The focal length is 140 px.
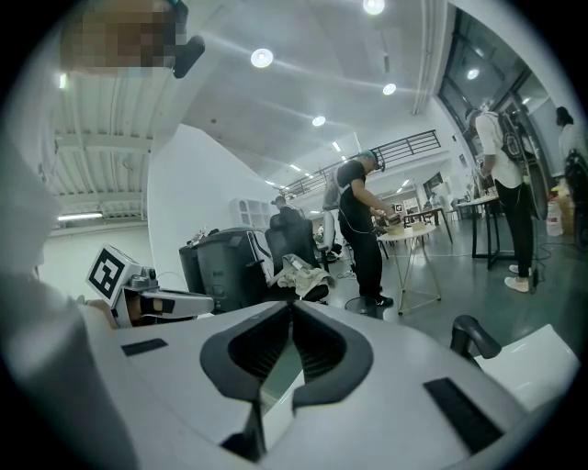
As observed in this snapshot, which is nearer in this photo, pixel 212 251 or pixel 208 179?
pixel 212 251

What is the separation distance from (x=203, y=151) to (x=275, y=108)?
3.506 meters

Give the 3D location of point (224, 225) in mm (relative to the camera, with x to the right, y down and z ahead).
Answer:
(-1328, -153, 2551)

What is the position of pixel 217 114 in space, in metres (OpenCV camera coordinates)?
(-2.825, -4.465, 3.867)

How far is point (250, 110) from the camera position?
4.090 meters

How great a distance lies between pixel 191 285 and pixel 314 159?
23.771 ft

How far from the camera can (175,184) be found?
1865 millimetres

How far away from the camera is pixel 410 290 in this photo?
3.887 feet

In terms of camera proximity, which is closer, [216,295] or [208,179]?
[216,295]

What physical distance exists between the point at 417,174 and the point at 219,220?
743.1 cm

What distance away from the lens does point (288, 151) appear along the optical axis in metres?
6.098

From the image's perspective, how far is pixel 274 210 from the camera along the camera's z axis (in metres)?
3.779

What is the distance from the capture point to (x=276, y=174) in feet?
23.542

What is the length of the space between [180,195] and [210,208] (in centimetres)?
59.9

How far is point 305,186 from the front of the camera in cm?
682.9

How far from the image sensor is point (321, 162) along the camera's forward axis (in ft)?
22.154

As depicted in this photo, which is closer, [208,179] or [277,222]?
[277,222]
